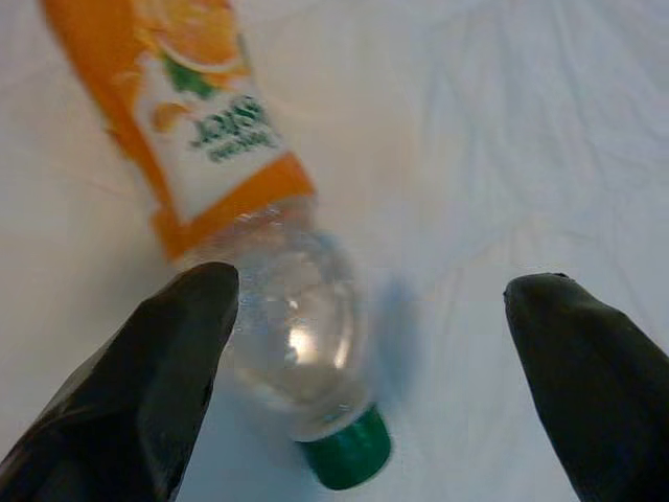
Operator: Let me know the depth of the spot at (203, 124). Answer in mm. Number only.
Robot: 127
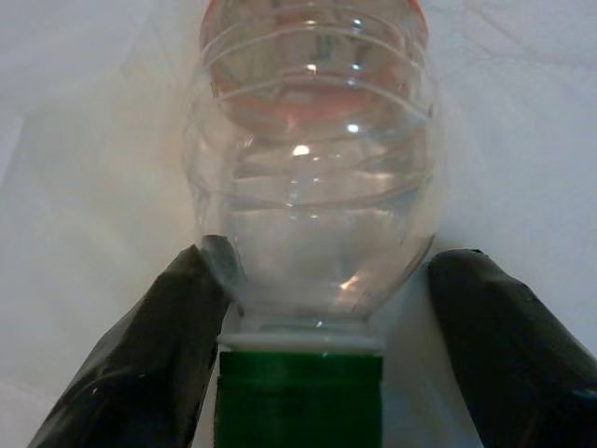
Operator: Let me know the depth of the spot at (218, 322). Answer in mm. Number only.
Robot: 83
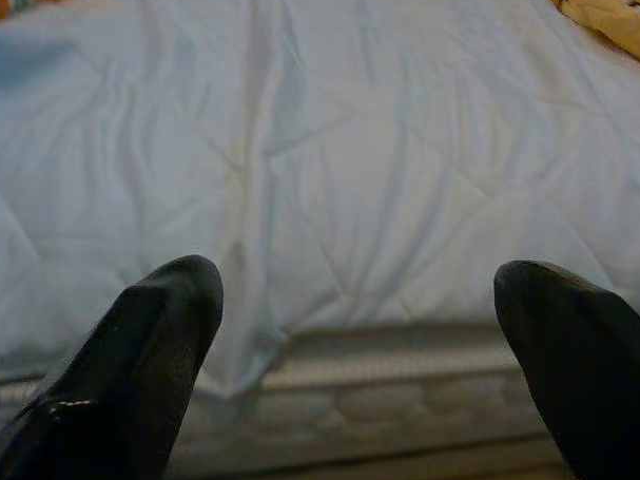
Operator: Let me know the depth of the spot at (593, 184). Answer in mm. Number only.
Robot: 326
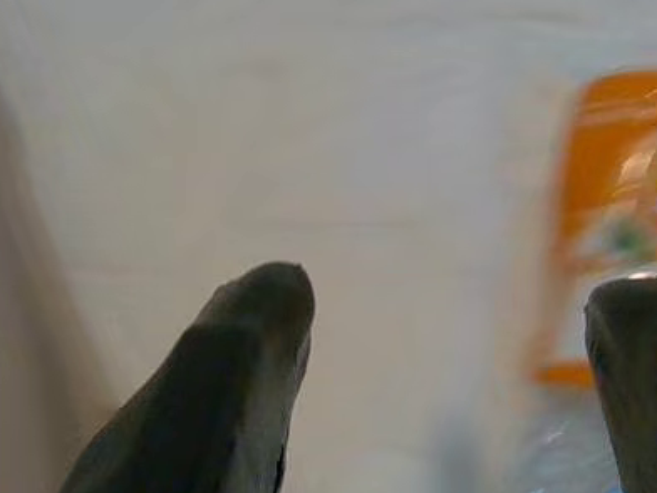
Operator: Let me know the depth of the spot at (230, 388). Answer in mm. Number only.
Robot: 69
